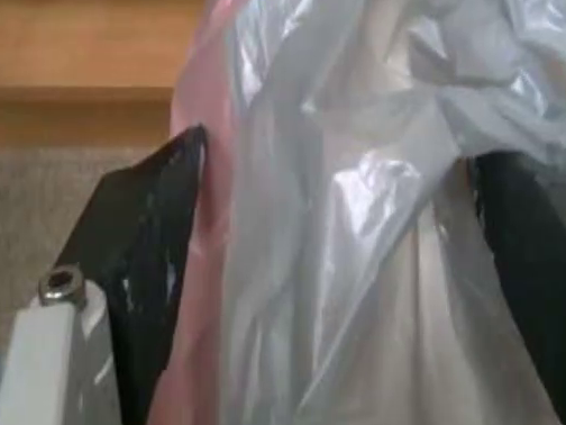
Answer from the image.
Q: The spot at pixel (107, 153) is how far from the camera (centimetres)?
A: 45.0
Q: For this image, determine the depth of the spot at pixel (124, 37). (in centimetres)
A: 42.4
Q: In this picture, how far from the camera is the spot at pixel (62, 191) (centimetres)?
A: 43.8
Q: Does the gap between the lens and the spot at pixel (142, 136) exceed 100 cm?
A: no
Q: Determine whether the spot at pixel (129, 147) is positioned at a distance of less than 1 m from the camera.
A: yes
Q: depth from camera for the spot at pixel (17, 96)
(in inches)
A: 16.2
